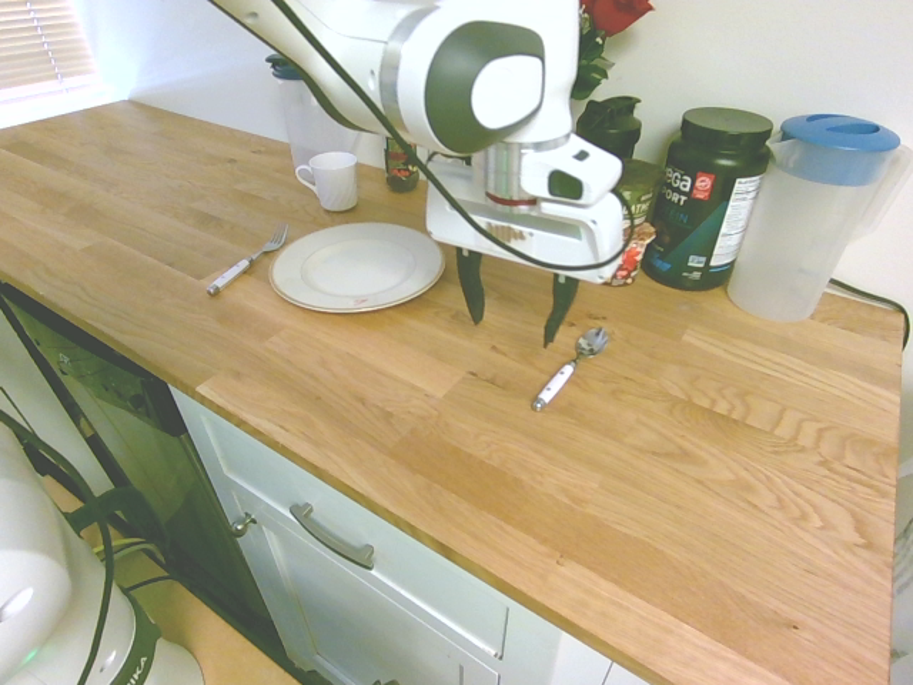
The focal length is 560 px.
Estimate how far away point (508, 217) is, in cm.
52.8
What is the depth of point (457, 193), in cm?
54.2
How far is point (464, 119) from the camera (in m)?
0.370
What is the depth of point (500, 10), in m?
0.372
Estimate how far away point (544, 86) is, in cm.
40.2
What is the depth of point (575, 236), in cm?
49.7
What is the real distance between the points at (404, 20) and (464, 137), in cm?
8.6
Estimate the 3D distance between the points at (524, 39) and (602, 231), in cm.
16.8
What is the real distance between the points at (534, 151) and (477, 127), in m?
0.095
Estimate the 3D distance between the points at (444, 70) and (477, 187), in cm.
17.6
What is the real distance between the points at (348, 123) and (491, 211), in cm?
15.3
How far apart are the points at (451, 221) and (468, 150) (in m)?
0.170
